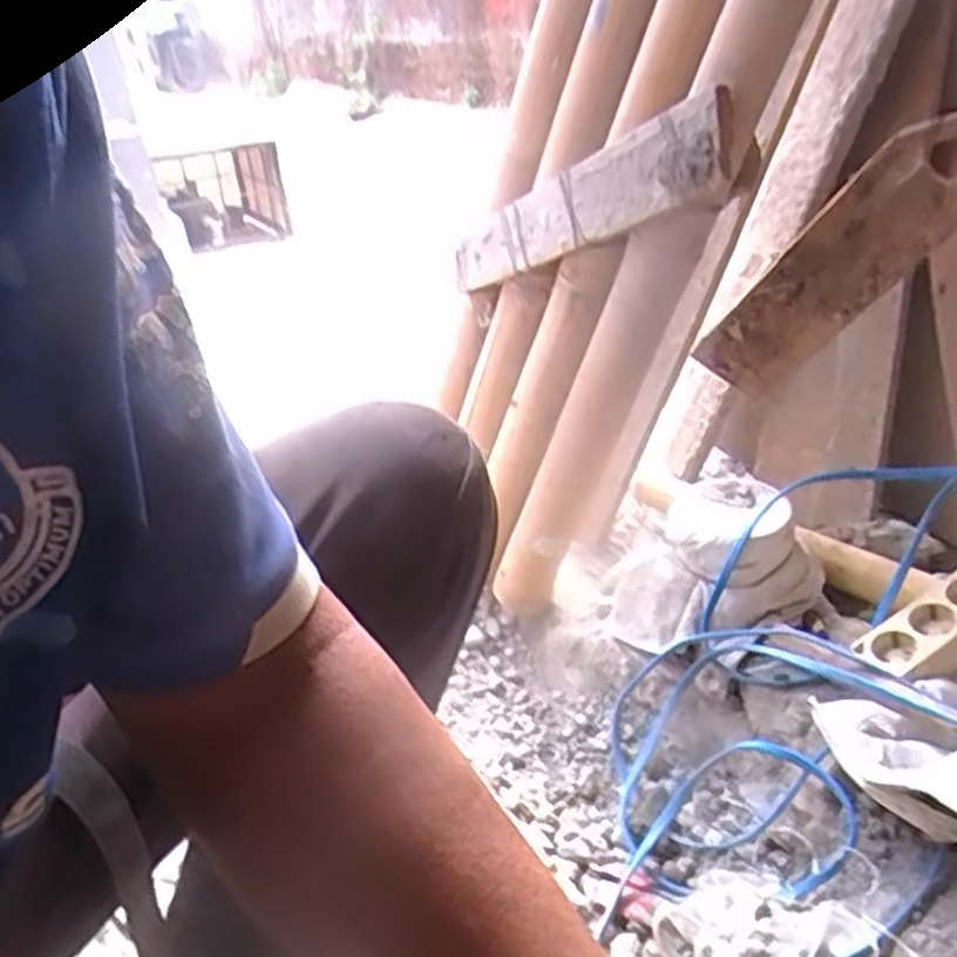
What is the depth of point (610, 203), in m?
0.889
